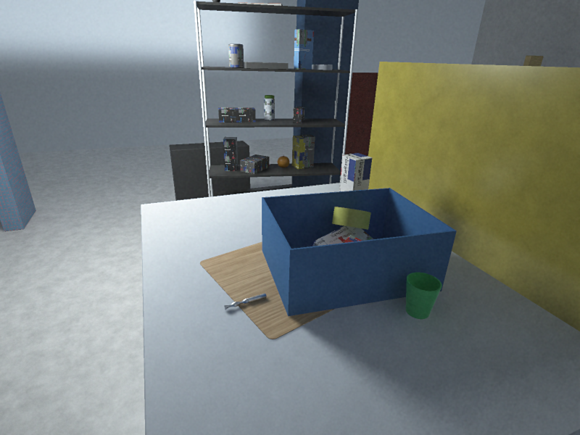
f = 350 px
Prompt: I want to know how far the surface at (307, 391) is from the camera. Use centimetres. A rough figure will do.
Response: 61 centimetres

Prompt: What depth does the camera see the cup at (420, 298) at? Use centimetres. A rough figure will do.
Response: 75 centimetres

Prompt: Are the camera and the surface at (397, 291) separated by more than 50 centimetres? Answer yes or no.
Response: yes

